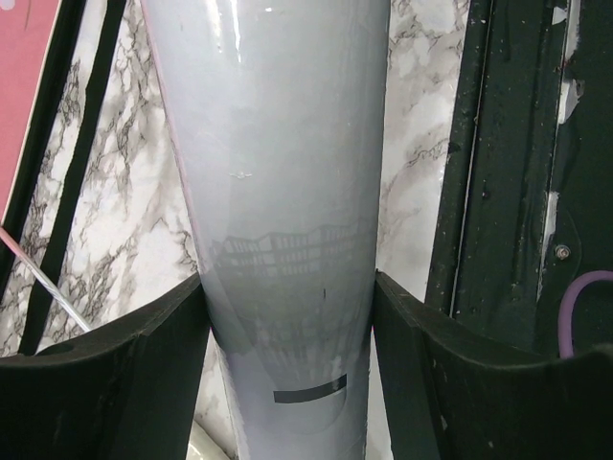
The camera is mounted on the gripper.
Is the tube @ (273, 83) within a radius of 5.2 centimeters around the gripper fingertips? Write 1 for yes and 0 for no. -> 0
